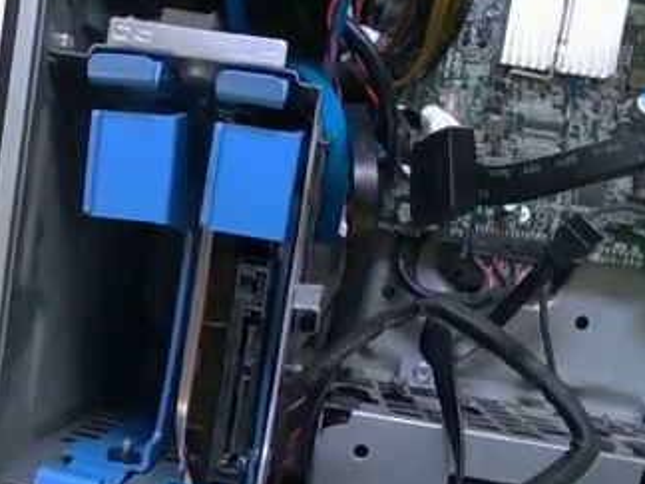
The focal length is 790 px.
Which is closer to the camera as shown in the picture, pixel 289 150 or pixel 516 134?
pixel 289 150

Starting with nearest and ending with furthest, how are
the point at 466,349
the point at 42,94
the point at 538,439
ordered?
the point at 42,94 → the point at 538,439 → the point at 466,349

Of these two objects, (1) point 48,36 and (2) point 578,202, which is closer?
(1) point 48,36

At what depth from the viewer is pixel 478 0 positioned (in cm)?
33.1

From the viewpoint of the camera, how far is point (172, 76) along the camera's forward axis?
198mm

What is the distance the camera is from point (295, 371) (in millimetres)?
222

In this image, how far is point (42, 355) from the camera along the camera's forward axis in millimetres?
224

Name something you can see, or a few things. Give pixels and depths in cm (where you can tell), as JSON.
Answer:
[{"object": "black connector", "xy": [440, 176]}, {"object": "disk", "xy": [221, 333], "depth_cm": 19.7}]

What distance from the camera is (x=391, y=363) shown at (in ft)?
1.111

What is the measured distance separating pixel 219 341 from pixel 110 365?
111 mm

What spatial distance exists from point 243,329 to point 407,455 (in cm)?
8.2

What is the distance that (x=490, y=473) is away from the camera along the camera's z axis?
0.247 m

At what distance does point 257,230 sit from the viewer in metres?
0.192

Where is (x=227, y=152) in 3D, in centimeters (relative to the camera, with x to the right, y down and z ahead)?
(-2.3, -2.1, 19.2)

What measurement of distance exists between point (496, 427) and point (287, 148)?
0.415 ft

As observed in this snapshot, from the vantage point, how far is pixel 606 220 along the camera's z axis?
0.328 meters

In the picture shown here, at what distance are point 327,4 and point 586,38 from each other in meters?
0.110

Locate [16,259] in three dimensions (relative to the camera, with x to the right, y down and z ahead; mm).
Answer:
(-78, 4, 195)
